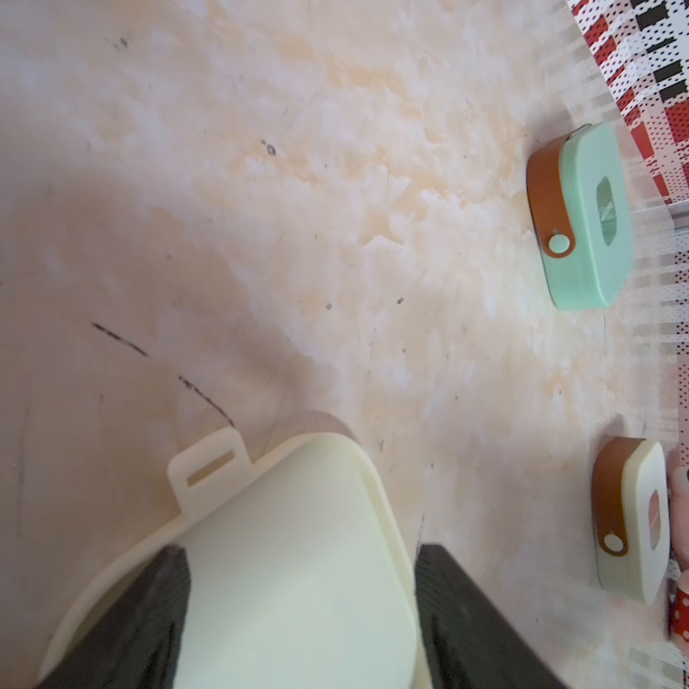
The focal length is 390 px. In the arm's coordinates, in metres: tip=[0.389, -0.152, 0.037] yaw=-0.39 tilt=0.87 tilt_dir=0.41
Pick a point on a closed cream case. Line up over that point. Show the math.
Closed cream case: pixel (629, 519)
Spot straight below the gripper: (250, 540)
Gap right in the picture: about 0.312 m
Gap up in the picture: about -0.048 m (measured in the arm's xy plane; from this camera angle, the point appears above the landing spot)
Picture right, in the arm's axes = (cos(yaw), sin(yaw)) = (cos(-0.39), sin(-0.39)) = (0.925, -0.380)
Picture up, in the arm's axes = (-sin(yaw), cos(yaw)) = (0.380, 0.925)
Move = gap right * picture right + gap up * picture up = 0.312 * (0.925, -0.380) + (-0.048) * (0.380, 0.925) = (0.270, -0.163) m
Target = tip + move = (0.389, -0.152) + (0.270, -0.163) = (0.659, -0.315) m
Length of the move = sqrt(0.270^2 + (-0.163)^2) = 0.315 m
Lined up before moving (within 0.02 m)? 0.315 >= 0.02, so no
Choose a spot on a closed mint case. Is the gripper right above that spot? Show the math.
Closed mint case: pixel (586, 224)
Spot straight below the gripper: (250, 540)
Gap right in the picture: about 0.213 m
Gap up in the picture: about 0.132 m
Picture right, in the arm's axes = (cos(yaw), sin(yaw)) = (cos(-0.39), sin(-0.39)) = (0.925, -0.380)
Picture up, in the arm's axes = (-sin(yaw), cos(yaw)) = (0.380, 0.925)
Move = gap right * picture right + gap up * picture up = 0.213 * (0.925, -0.380) + 0.132 * (0.380, 0.925) = (0.247, 0.041) m
Target = tip + move = (0.389, -0.152) + (0.247, 0.041) = (0.636, -0.111) m
Length of the move = sqrt(0.247^2 + 0.041^2) = 0.250 m
Lined up (within 0.02 m)? 0.250 >= 0.02, so no
